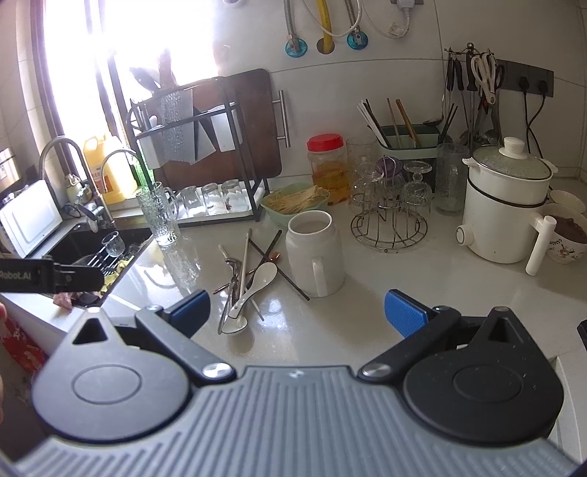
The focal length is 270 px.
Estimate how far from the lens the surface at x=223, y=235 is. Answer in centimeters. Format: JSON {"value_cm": 67.7}
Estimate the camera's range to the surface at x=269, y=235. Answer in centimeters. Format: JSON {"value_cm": 64.0}
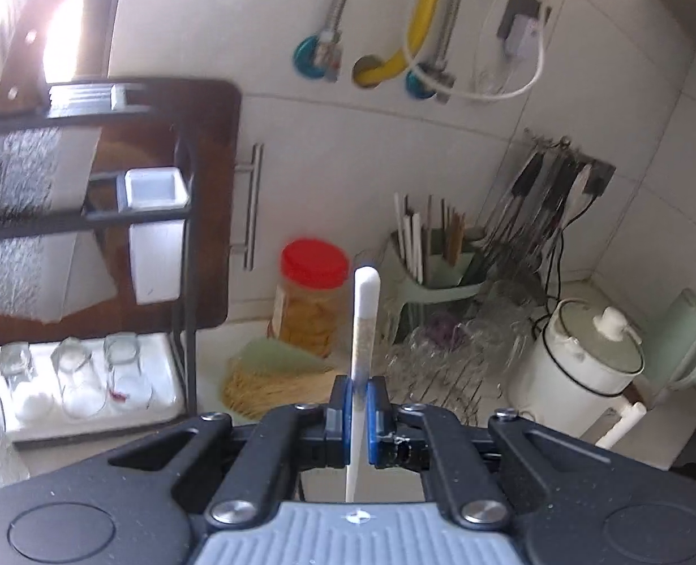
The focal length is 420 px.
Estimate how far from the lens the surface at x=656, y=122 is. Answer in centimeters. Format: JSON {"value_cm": 85.3}
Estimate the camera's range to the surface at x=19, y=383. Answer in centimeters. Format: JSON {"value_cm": 40.1}
